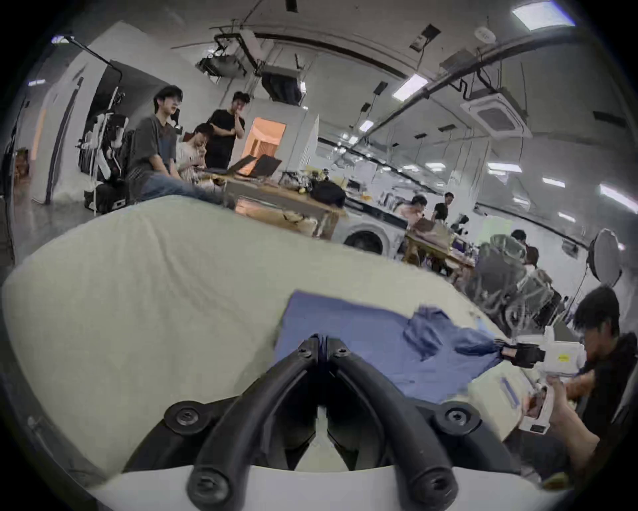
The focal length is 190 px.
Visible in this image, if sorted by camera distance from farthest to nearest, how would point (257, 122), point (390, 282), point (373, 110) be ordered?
point (373, 110)
point (257, 122)
point (390, 282)

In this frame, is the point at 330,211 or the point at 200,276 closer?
the point at 200,276

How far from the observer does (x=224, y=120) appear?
1.655 metres

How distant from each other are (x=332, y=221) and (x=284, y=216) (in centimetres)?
54.1

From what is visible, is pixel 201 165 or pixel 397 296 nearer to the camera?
pixel 397 296

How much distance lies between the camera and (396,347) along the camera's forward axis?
0.387 meters

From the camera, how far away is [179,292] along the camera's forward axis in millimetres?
323

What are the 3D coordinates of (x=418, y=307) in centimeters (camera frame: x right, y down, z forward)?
(39.6, 20.3, 67.1)

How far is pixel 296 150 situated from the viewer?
5417 mm

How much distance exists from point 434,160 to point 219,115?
8039mm

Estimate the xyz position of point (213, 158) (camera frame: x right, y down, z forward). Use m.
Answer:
(-1.233, -1.145, 1.802)

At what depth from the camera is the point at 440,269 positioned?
150.49 inches

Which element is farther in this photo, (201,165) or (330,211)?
(201,165)

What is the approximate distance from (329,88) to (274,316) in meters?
8.696

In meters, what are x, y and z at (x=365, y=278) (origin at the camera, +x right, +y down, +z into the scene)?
(0.190, 0.093, 0.767)

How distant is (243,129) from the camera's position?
6.123 feet

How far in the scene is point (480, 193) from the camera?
5089 millimetres

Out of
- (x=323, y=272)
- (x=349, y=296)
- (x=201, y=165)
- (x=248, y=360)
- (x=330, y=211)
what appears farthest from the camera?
(x=201, y=165)

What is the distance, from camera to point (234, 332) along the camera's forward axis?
0.305 meters

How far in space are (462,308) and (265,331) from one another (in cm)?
101.7

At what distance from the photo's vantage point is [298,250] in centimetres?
80.0

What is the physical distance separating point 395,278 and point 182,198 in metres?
1.265

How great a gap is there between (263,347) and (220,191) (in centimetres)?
136.9
